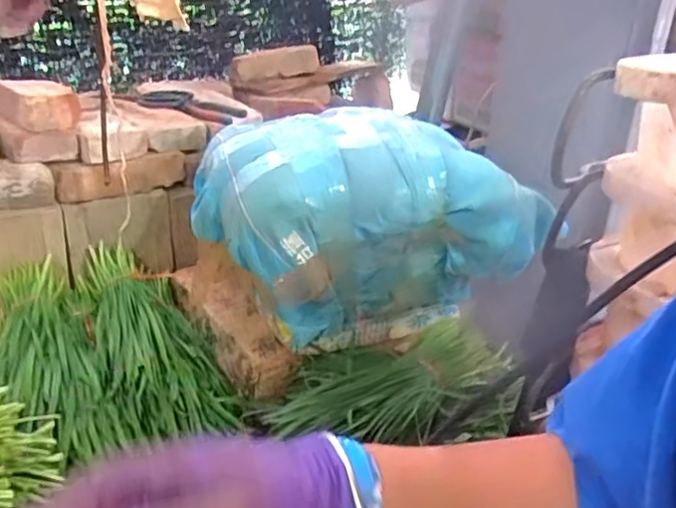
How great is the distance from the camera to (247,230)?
2.817 ft

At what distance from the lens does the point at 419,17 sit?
1.848 m

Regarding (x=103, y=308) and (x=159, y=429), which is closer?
(x=159, y=429)

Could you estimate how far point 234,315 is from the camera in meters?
1.062

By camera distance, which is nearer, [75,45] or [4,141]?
[4,141]

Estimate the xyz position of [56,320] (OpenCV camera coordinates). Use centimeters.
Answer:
(-44.0, 10.4, 98.8)

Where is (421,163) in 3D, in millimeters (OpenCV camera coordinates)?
(123, -134, 967)

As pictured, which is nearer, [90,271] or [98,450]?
[98,450]

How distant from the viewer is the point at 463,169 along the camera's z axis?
0.970 m

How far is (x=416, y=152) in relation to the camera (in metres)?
0.969

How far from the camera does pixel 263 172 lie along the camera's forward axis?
89.7cm

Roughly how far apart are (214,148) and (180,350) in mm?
321

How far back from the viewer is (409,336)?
1.078 meters

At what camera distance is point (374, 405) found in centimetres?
84.9

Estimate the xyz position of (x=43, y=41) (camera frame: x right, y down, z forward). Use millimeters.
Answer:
(-670, -483, 1427)

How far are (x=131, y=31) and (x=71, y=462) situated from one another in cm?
106.5

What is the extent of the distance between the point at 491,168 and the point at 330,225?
10.58 inches

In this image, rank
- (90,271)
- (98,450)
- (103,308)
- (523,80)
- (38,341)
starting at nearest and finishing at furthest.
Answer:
(98,450) → (38,341) → (103,308) → (90,271) → (523,80)

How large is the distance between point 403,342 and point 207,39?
958 mm

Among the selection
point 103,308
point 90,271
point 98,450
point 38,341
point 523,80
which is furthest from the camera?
point 523,80

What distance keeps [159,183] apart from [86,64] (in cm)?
49.0

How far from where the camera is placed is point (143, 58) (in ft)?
5.119

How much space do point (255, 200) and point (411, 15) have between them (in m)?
1.155
